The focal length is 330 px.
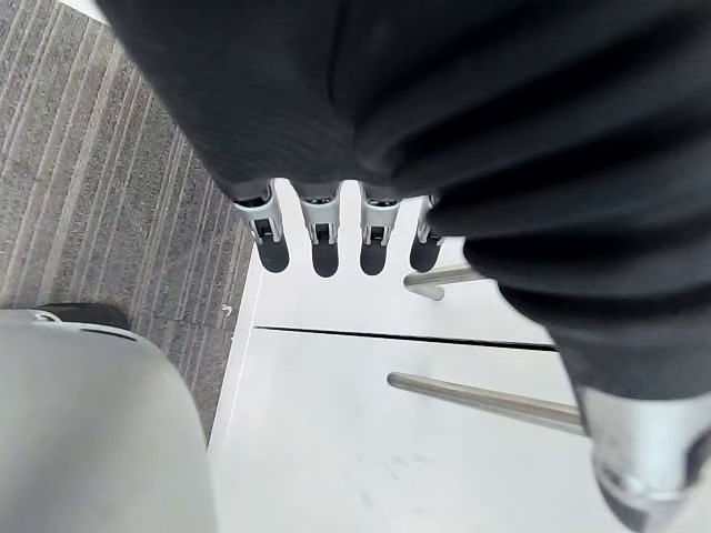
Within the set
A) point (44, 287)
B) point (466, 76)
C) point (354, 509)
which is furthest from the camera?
point (44, 287)

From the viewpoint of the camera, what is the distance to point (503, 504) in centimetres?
17.0

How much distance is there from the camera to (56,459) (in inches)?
5.10

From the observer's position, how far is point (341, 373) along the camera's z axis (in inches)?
12.48

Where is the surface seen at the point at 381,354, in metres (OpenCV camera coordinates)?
(0.014, 0.064, 0.274)

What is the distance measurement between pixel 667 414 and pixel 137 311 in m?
0.647

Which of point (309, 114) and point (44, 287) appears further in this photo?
point (44, 287)

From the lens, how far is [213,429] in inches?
24.49

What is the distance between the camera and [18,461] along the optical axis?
0.123 m

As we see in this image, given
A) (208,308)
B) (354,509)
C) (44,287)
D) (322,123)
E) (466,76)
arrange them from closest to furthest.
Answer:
(466,76)
(322,123)
(354,509)
(44,287)
(208,308)

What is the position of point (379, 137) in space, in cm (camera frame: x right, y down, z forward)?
(0.3, -2.6, 6.4)

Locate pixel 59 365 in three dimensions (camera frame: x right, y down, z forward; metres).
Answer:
(-0.143, 0.042, 0.157)

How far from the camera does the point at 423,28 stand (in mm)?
47

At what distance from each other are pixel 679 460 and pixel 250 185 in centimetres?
12.6

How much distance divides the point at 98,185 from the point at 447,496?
24.42 inches

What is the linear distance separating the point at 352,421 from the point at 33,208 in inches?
21.53

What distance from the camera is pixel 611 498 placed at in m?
0.077

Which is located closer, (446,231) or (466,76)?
(466,76)

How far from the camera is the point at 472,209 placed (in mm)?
64

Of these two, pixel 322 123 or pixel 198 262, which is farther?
pixel 198 262

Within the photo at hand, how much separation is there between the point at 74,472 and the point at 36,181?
1.782 ft

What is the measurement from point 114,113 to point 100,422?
56.1cm

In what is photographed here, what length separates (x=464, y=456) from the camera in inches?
7.58
